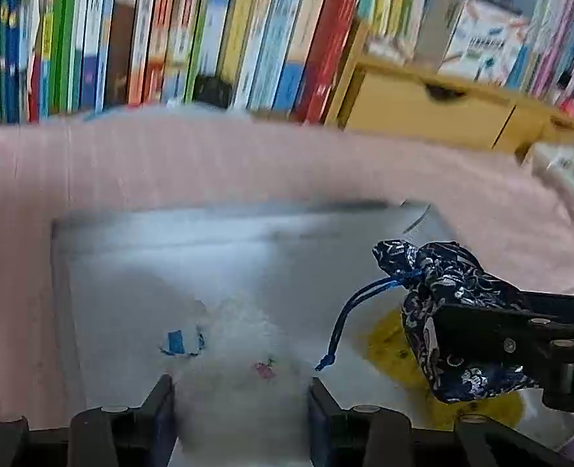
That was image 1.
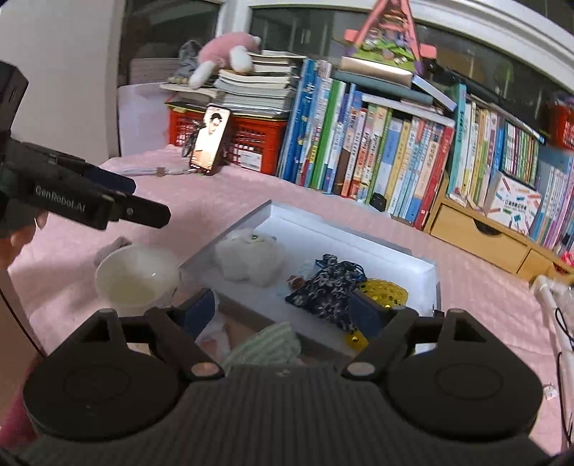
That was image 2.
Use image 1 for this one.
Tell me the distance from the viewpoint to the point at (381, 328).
30.4 cm

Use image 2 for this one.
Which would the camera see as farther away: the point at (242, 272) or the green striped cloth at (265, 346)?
The point at (242, 272)

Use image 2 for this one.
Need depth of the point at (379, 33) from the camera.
46.6 cm

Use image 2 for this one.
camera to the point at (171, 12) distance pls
53.1 cm

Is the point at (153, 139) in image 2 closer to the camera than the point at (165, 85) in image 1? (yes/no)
No

